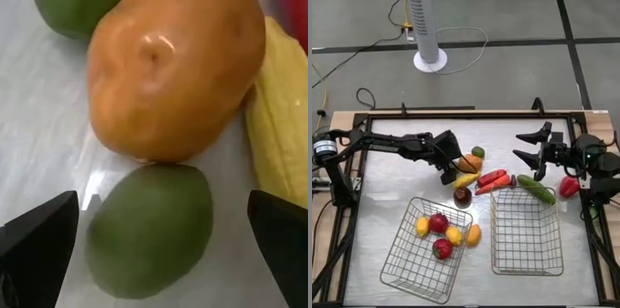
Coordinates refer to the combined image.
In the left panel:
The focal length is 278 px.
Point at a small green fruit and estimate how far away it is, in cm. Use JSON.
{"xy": [151, 230], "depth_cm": 9.3}
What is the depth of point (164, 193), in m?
0.096
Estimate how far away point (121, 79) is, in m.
0.088
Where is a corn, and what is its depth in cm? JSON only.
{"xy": [306, 154], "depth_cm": 10.1}
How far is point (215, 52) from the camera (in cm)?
8.2
